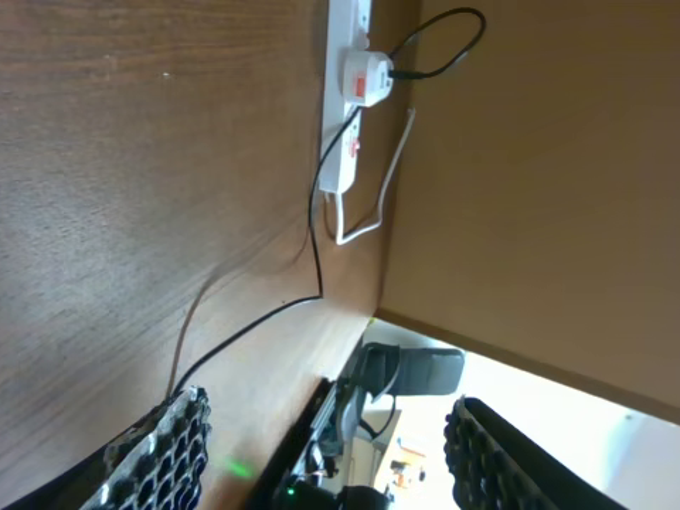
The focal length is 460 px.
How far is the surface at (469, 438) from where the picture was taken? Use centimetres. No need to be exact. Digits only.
9
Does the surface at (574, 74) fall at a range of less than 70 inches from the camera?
Yes.
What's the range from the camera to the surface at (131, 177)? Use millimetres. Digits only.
253
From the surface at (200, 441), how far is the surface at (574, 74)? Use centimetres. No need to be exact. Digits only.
81
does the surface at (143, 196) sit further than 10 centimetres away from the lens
Yes.
